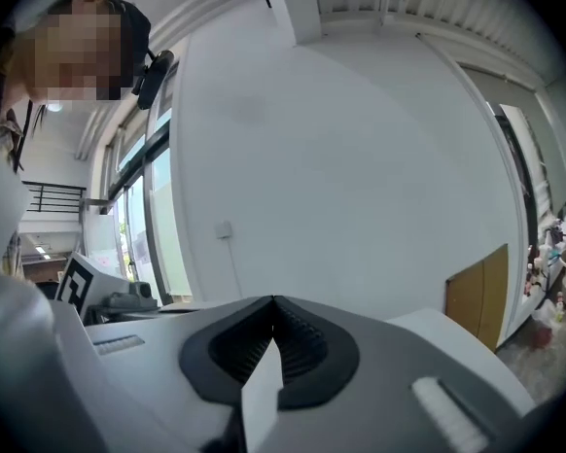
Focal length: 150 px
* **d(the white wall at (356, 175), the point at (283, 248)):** 18.8 inches.
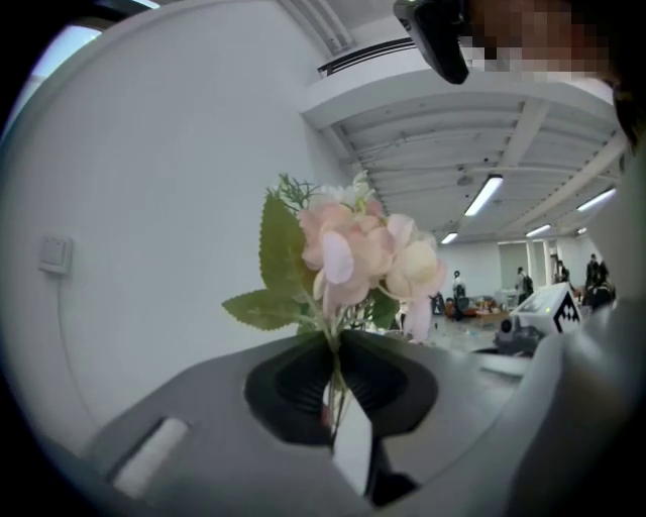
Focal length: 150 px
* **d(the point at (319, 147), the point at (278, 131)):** 19.2 inches.
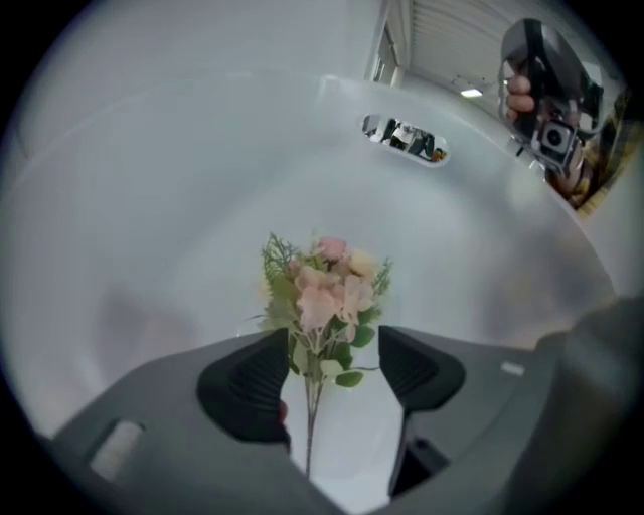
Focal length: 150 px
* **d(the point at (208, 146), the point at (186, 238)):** 10.6 inches.
